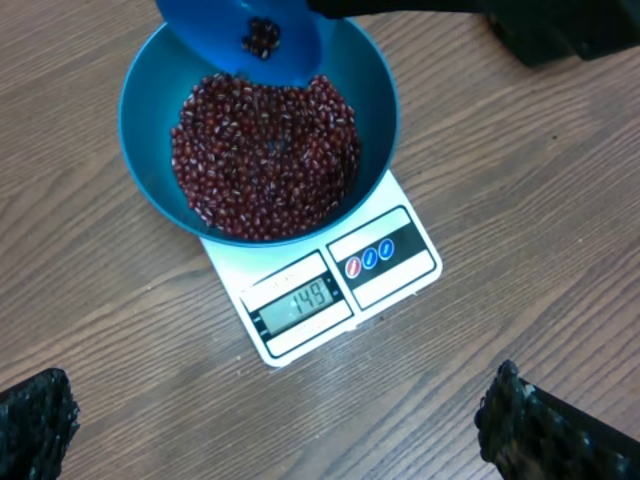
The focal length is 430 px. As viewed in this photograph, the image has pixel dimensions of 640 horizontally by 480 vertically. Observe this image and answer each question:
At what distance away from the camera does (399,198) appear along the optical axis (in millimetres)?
339

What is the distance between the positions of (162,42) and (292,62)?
3.87 inches

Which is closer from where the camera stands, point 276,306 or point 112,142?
point 276,306

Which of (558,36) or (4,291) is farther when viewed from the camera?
(4,291)

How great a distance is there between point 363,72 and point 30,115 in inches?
11.15

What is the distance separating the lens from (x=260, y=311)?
0.314 metres

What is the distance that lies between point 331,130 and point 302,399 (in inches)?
7.78

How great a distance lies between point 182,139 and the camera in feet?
0.995

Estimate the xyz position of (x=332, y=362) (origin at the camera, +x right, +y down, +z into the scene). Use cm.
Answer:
(0.9, 9.2, 32.8)

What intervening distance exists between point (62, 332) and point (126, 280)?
0.061m

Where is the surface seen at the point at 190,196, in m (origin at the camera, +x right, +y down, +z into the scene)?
(-0.090, -0.030, 0.294)

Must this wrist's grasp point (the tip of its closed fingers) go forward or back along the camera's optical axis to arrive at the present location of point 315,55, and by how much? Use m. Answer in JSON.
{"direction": "forward", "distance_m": 0.118}

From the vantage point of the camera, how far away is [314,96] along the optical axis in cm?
31.5

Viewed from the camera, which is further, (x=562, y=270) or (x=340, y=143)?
(x=562, y=270)

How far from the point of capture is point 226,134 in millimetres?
305

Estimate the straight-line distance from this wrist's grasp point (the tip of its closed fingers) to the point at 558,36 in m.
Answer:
0.102

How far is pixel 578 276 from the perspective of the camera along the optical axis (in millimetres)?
358

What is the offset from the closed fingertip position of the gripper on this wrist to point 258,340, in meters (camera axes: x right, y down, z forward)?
(-0.037, 0.039, 0.216)

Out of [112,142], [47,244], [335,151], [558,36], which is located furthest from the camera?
[112,142]

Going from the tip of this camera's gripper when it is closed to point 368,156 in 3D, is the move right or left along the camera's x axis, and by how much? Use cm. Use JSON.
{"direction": "right", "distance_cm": 4.1}

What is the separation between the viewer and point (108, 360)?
313 millimetres

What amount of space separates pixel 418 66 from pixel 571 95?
13.6 centimetres

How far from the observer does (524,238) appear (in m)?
0.361

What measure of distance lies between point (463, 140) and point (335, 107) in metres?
0.127

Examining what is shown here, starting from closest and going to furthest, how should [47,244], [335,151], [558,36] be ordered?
[558,36], [335,151], [47,244]

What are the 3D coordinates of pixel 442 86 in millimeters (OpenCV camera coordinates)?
(105, -134, 386)

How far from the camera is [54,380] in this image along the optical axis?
84 mm
